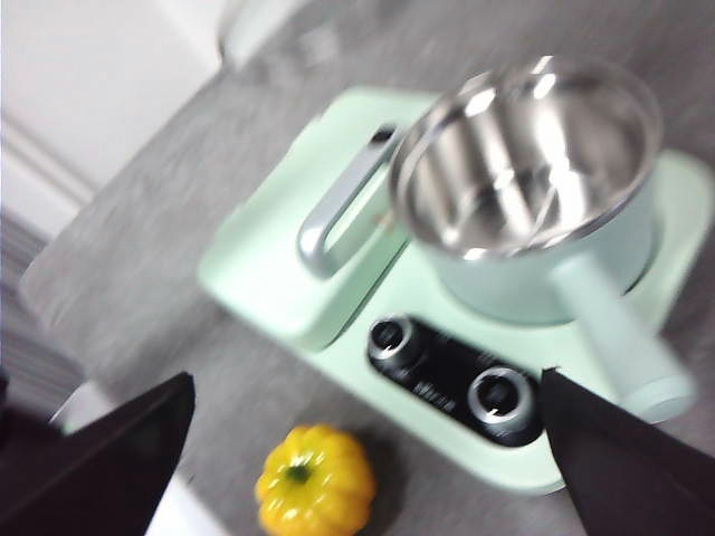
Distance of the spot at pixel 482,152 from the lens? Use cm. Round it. 35cm
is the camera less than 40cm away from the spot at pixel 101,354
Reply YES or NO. NO
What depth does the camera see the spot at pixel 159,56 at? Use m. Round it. 1.39m
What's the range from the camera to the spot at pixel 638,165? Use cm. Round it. 26cm
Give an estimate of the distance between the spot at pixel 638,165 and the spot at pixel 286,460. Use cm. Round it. 29cm
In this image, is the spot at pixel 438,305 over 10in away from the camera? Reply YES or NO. YES
